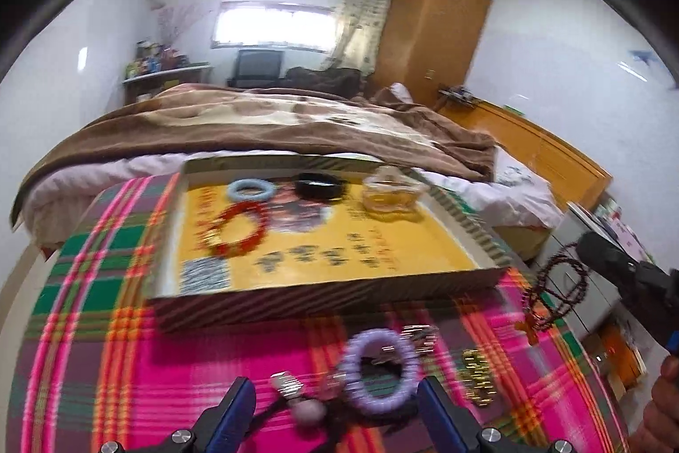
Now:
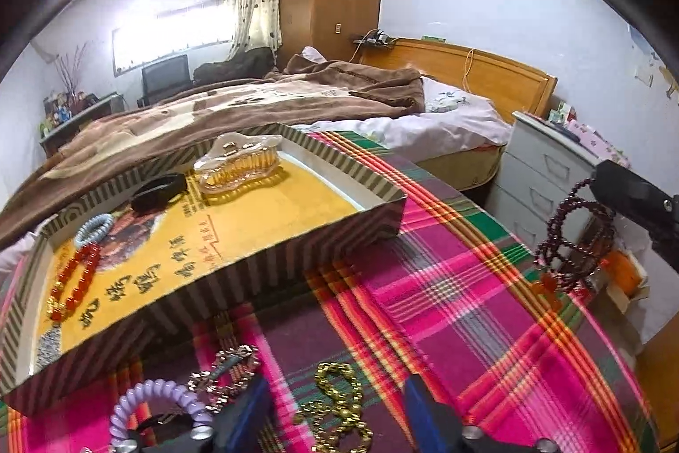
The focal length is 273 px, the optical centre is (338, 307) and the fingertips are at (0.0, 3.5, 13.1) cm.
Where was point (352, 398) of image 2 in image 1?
[483, 371]
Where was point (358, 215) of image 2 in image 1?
[484, 270]
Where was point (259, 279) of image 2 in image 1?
[426, 289]
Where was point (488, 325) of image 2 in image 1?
[542, 356]
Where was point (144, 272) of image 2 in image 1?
[330, 250]
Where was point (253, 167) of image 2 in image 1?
[404, 202]
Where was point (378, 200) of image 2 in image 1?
[491, 261]
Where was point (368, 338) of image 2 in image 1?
[486, 342]
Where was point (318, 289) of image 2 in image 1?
[458, 307]
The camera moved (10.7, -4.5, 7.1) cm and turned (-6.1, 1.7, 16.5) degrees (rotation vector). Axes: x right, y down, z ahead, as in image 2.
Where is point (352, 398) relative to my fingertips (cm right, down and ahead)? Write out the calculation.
Same point in image 1: (483, 371)
Lens distortion: too large to triangulate
Depth by eye ≈ 12.2 cm
Right of the camera ≈ 0.7 cm
Down from the camera ≈ 4.2 cm
Offset = (right, down, depth) - fingertips = (0.7, 4.2, 12.2) - (0.0, 3.5, 13.1) = (0.7, 0.7, -0.9) cm
Is that point where the fingertips would close? yes
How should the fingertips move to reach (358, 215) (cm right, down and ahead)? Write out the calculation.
Same point in image 1: (484, 270)
Lens distortion: too large to triangulate
Depth by eye ≈ 15.2 cm
Right of the camera ≈ 1.2 cm
Down from the camera ≈ -5.4 cm
Offset = (right, down, depth) - fingertips = (1.2, -5.4, 15.2) - (0.0, 3.5, 13.1) = (1.2, -8.9, 2.1) cm
Is that point where the fingertips would close? no
